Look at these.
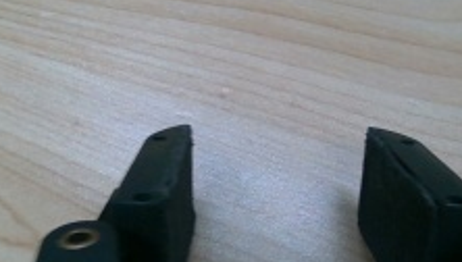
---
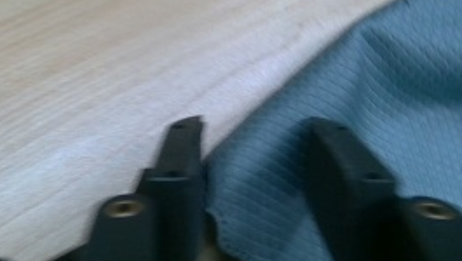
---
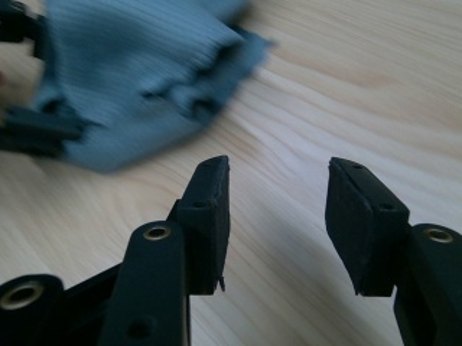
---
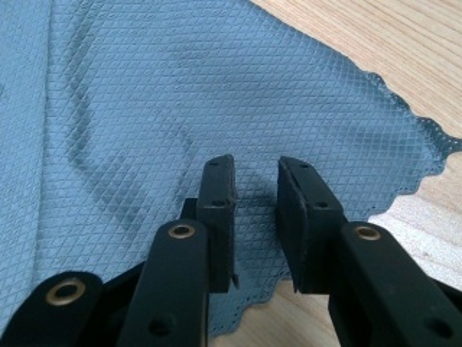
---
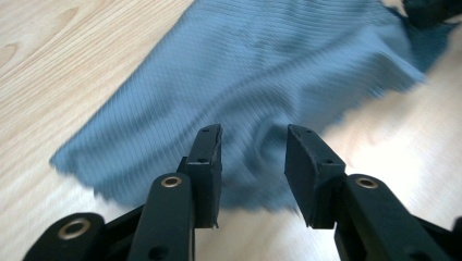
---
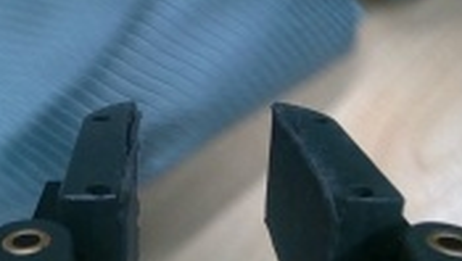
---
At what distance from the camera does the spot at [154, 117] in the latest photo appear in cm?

Depth: 13.4 centimeters.

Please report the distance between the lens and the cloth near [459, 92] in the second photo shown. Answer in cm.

Roughly 11.7 centimeters.

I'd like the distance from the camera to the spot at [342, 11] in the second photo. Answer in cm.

The spot at [342, 11] in the second photo sits about 14.5 centimeters away.

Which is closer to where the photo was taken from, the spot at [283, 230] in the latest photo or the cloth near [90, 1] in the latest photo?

The closer one is the spot at [283, 230] in the latest photo.

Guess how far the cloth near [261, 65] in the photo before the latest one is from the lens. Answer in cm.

I'd say 15.5 centimeters.

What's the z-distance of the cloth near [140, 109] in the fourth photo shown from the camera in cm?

10.9 centimeters or so.

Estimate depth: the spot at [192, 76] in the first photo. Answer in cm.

It's 13.2 centimeters away.

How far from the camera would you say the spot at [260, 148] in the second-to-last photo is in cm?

The depth is 12.5 centimeters.

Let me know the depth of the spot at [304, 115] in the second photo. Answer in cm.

10.2 centimeters.

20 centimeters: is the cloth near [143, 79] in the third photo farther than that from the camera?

Nope.

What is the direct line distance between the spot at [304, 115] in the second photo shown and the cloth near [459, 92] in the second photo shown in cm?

Looks like 5.3 centimeters.

